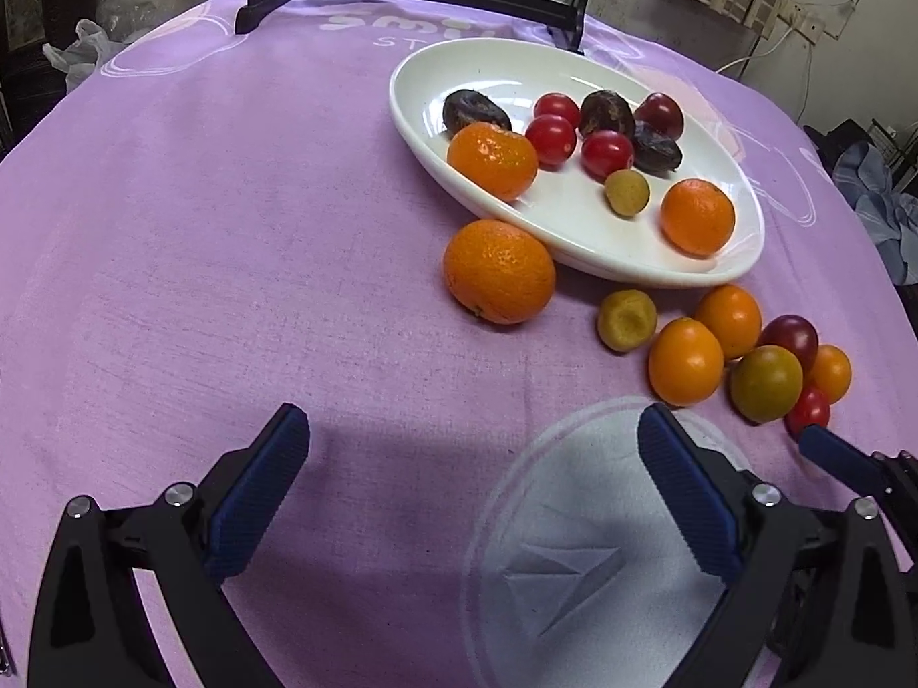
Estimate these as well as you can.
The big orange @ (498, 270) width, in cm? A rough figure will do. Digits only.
4

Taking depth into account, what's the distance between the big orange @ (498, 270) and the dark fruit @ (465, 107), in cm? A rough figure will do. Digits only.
12

